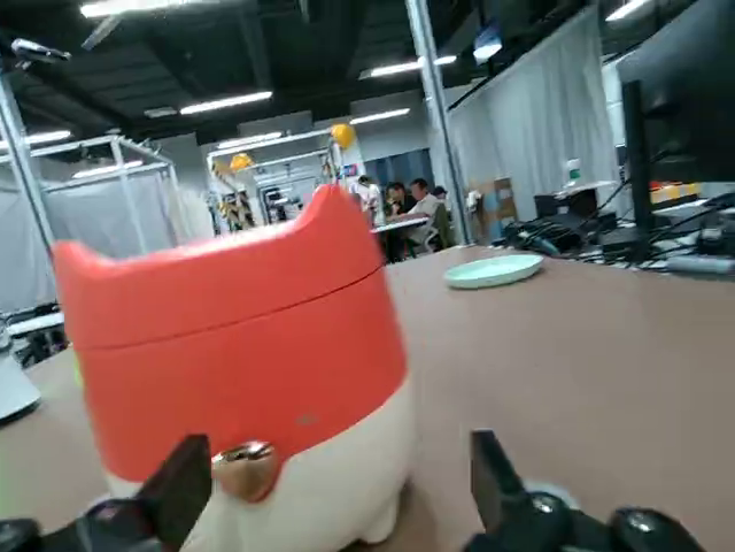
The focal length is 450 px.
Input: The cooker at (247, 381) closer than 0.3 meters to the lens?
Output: Yes
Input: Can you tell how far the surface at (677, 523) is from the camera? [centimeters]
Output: 8.8 centimeters
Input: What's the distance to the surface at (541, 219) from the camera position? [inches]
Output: 47.2 inches
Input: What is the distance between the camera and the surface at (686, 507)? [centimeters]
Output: 22.1 centimeters
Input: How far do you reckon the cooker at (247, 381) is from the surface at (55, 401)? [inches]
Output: 25.9 inches
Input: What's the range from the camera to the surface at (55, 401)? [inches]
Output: 26.2 inches
